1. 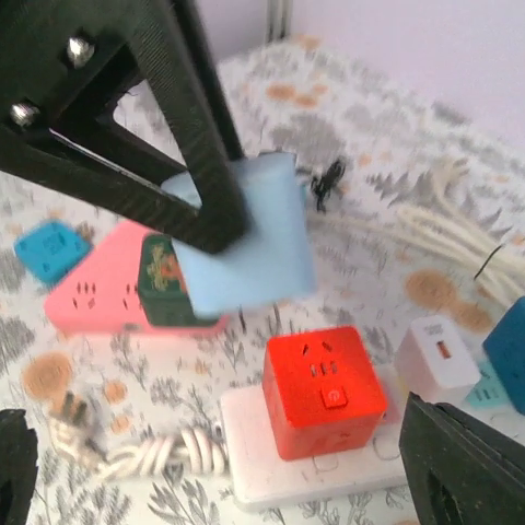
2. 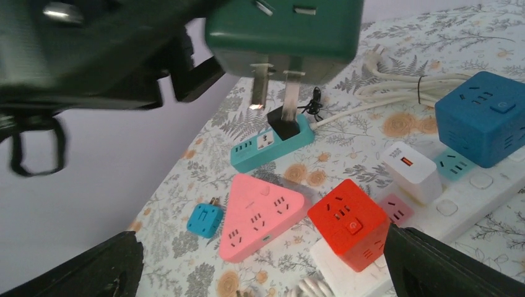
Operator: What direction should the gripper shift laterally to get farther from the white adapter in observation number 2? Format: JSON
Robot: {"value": "left"}
